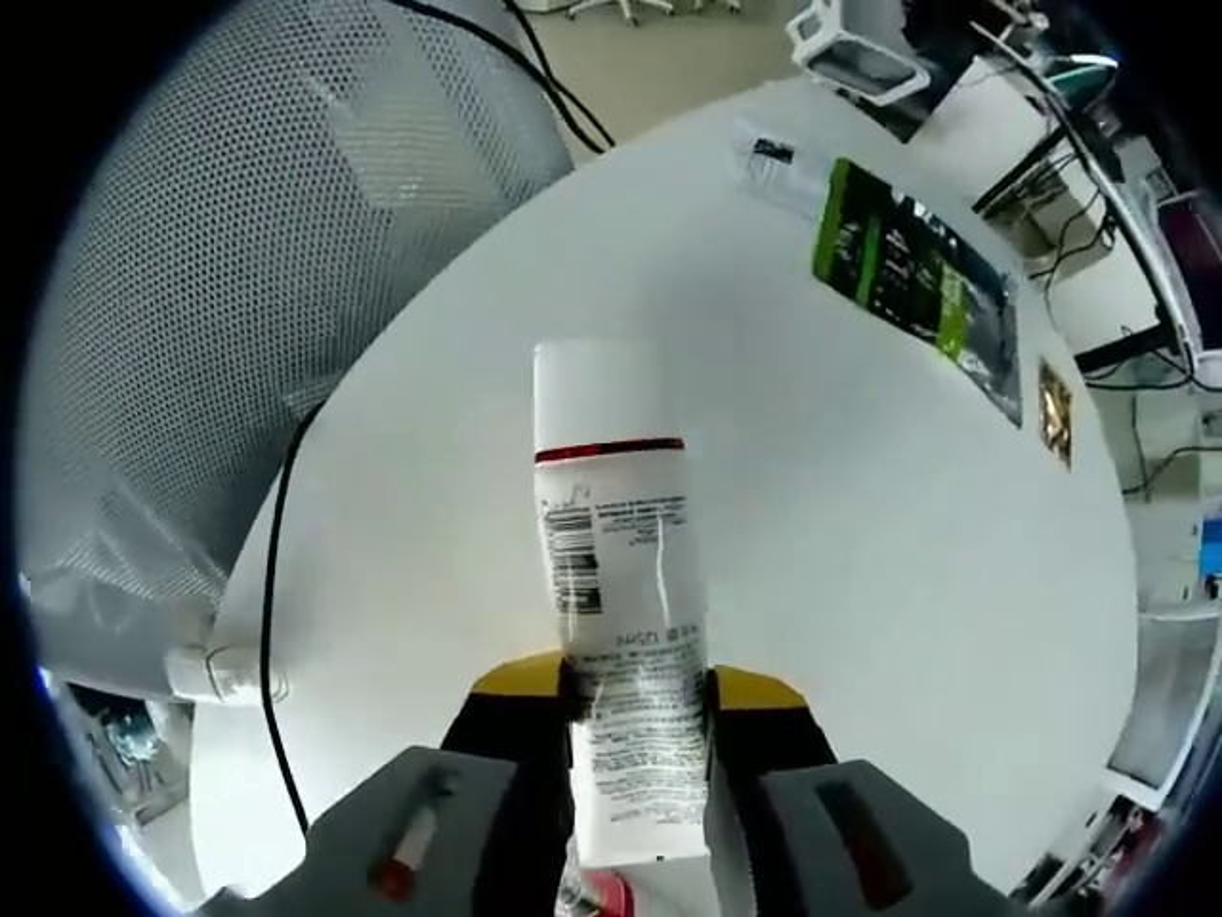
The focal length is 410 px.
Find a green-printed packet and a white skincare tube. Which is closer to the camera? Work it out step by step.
Green-printed packet: at (913, 283), depth: about 15.5 cm
White skincare tube: at (615, 574), depth: about 10.3 cm
Comparison: 10.3 < 15.5
Closer: white skincare tube
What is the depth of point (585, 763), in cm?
9.1
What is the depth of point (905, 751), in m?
0.141
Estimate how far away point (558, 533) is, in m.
0.106
